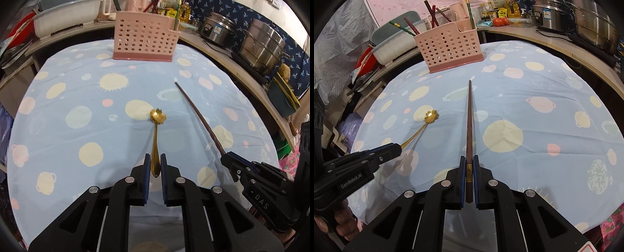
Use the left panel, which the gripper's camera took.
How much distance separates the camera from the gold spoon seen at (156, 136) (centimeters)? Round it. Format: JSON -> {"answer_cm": 18}
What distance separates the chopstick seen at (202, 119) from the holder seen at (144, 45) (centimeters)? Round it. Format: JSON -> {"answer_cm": 25}
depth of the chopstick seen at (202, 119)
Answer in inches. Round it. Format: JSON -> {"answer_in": 8}
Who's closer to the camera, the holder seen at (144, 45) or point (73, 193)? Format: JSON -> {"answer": "point (73, 193)"}
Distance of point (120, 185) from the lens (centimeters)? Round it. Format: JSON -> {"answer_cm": 7}
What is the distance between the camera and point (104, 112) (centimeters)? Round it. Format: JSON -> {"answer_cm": 18}
